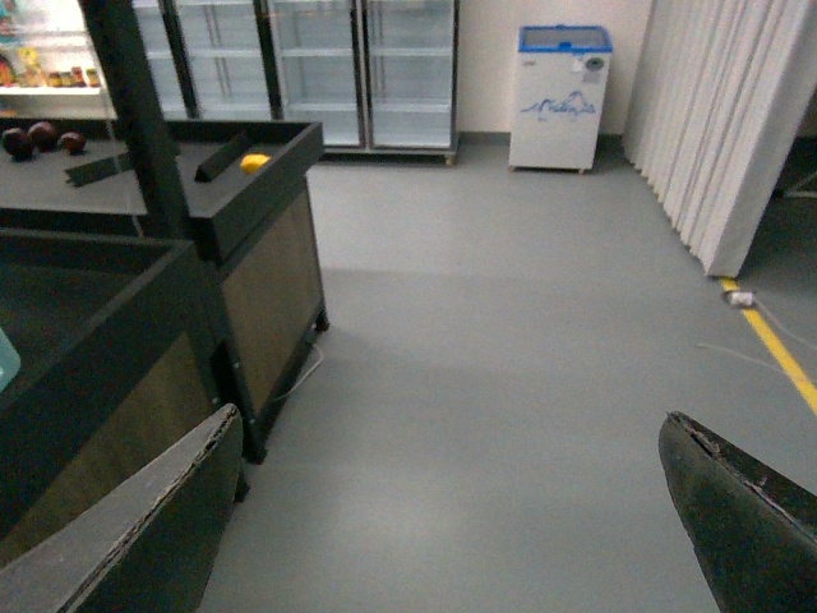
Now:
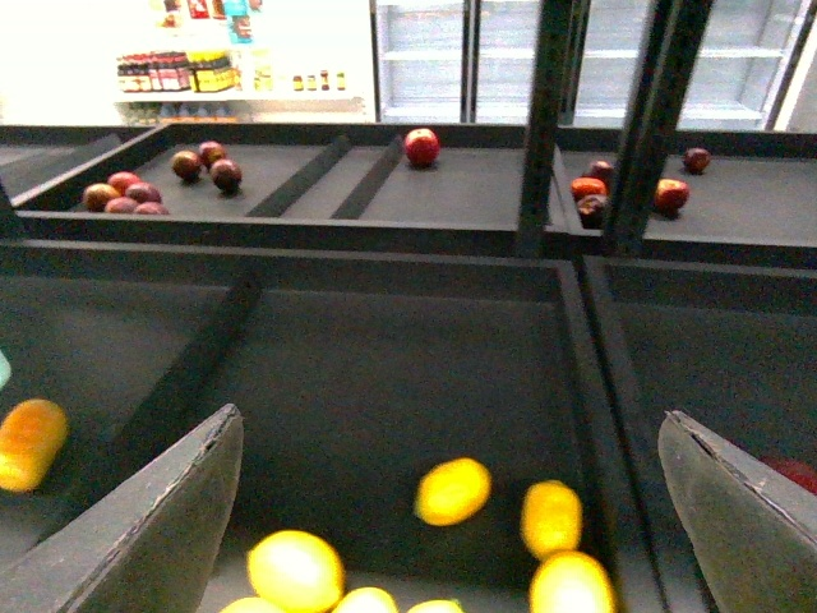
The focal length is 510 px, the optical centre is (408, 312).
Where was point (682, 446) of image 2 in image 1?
on the gripper
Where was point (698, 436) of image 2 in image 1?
on the gripper
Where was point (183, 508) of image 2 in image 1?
on the gripper
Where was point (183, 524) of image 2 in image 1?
on the gripper
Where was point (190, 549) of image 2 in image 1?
on the gripper
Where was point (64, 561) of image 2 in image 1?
on the gripper
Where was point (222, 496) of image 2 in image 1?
on the gripper
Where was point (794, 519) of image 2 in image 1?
on the gripper
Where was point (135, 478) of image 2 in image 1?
on the gripper
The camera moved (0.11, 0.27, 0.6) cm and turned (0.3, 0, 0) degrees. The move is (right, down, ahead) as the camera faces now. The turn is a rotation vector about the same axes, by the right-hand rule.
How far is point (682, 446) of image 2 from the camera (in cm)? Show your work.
In image 1: it moves with the camera, so can't triangulate
Depth ≈ 9.3 cm
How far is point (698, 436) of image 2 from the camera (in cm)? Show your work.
In image 1: it moves with the camera, so can't triangulate
Depth ≈ 9.0 cm
